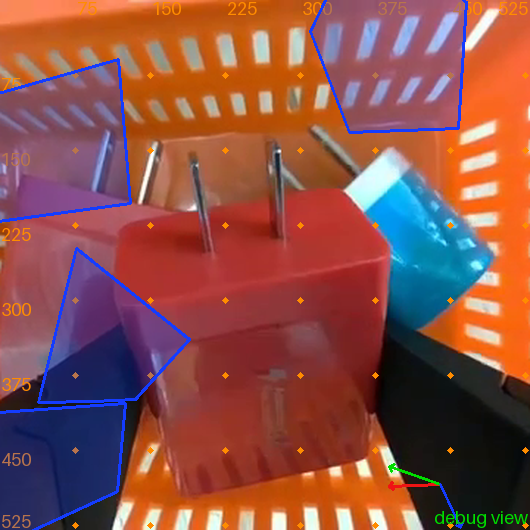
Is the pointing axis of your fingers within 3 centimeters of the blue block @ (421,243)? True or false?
false
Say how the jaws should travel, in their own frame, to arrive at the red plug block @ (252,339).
0.5 centimeters to the left, then 1.5 centimeters up, then 2.3 centimeters back
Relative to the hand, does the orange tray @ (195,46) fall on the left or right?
left
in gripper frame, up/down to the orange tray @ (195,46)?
6.3 centimeters up
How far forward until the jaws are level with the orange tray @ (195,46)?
0.8 centimeters
